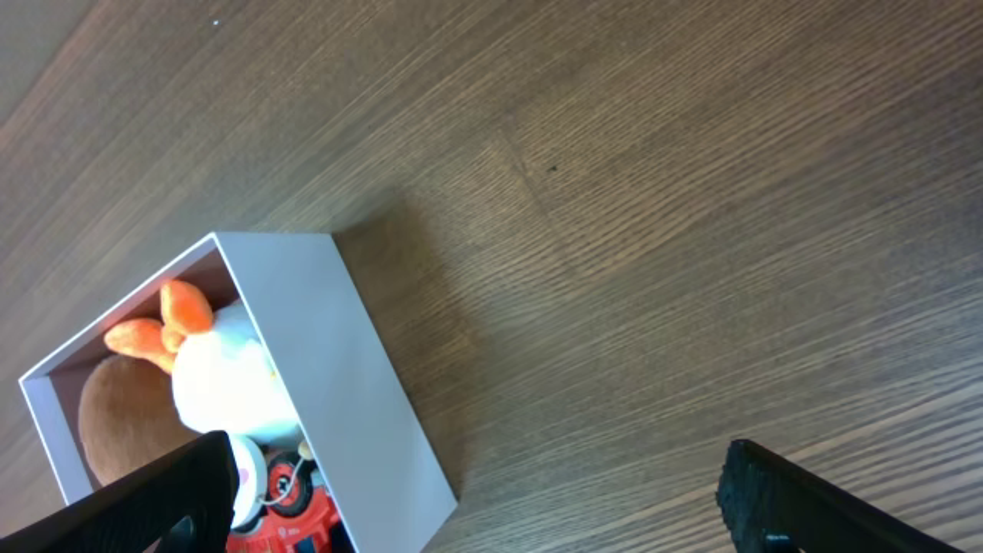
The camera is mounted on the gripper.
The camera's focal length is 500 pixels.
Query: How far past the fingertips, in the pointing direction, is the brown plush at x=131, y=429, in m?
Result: 0.151m
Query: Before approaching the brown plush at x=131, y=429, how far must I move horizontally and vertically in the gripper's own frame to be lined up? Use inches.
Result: 8.2in left / 5.2in down
